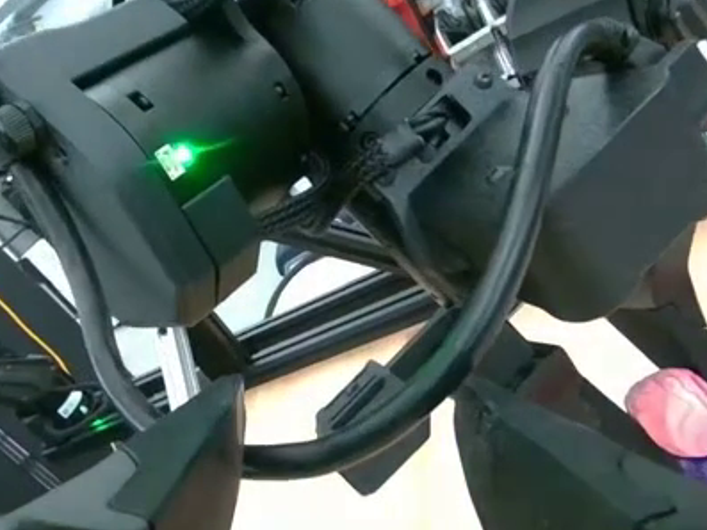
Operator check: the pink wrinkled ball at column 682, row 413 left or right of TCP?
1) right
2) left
1
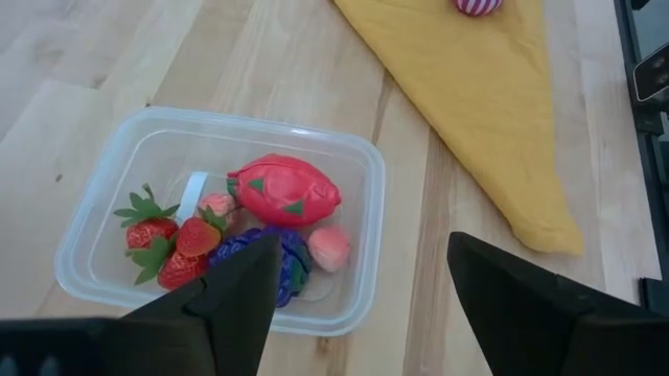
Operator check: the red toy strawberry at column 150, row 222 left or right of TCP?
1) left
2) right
1
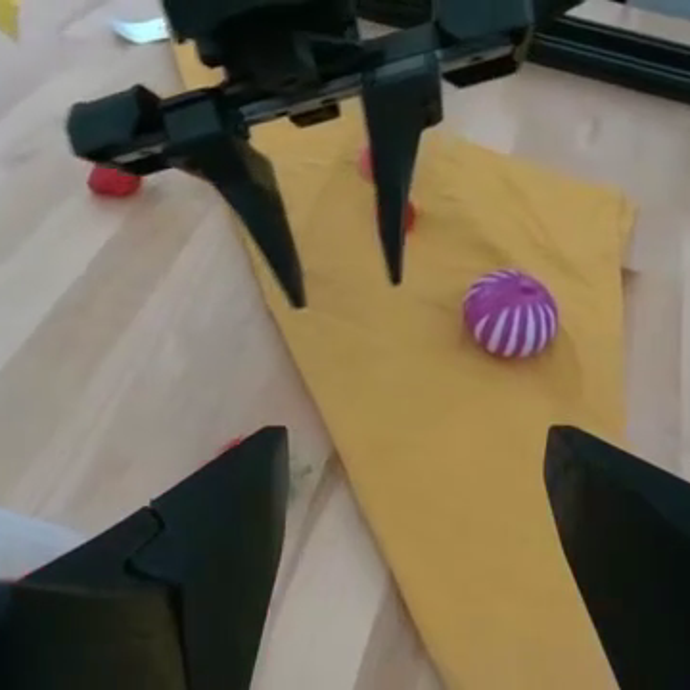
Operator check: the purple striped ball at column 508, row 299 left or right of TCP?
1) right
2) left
1
